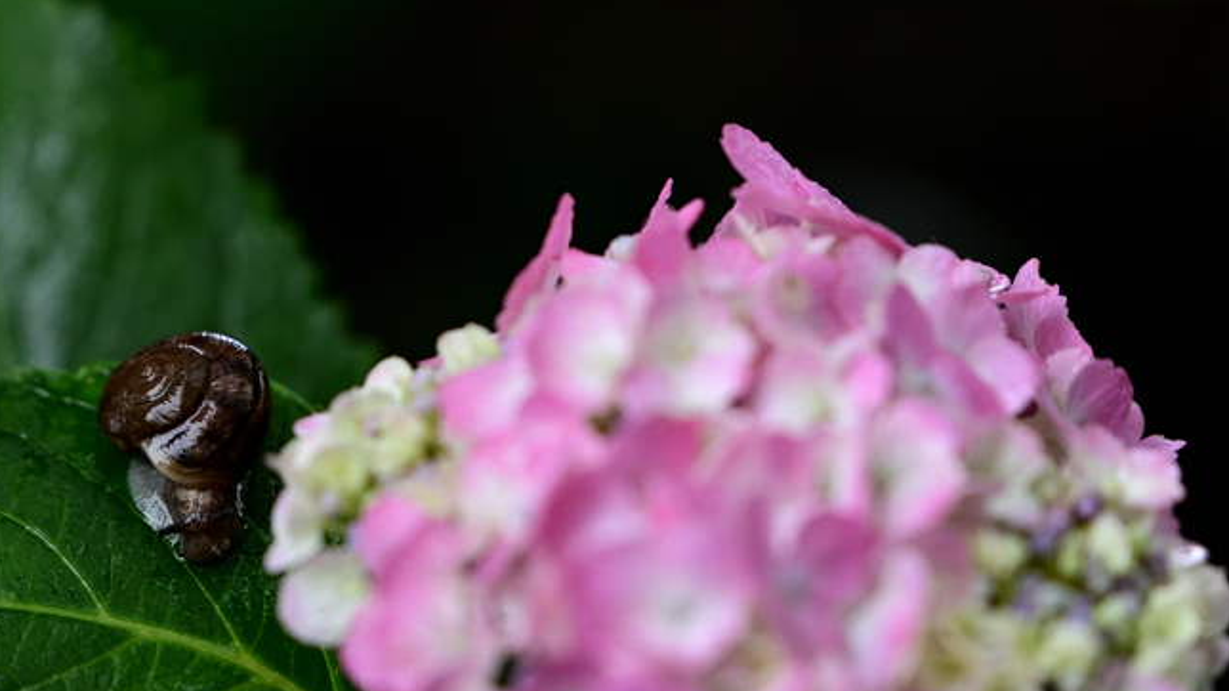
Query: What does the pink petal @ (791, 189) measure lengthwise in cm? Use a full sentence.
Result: The true length of the pink petal @ (791, 189), not its pixel size, is 3cm.
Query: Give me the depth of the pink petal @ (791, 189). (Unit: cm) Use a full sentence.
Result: From where the picture was taken, the pink petal @ (791, 189) is about 31cm away.
